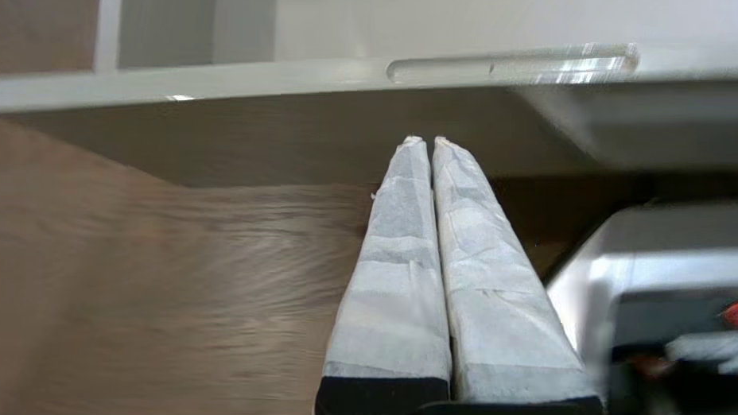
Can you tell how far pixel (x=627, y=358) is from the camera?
approx. 56.8 cm
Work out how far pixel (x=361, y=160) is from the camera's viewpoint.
approx. 39.5 cm
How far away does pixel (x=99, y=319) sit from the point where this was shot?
approx. 89.1 cm
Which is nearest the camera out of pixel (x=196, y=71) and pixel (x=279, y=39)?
pixel (x=196, y=71)
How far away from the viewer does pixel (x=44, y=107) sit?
approx. 28.5 cm
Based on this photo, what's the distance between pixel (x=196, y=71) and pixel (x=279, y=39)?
approx. 24.8 cm
